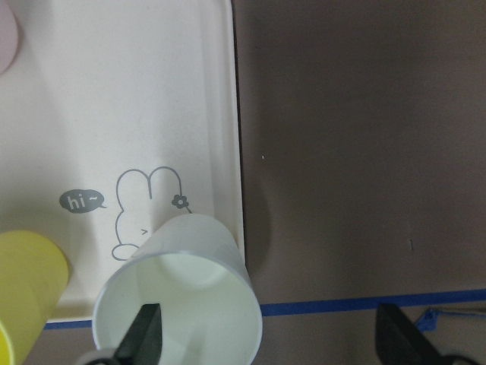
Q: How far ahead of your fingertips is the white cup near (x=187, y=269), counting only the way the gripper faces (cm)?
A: 7.9 cm
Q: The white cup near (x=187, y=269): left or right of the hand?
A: Left
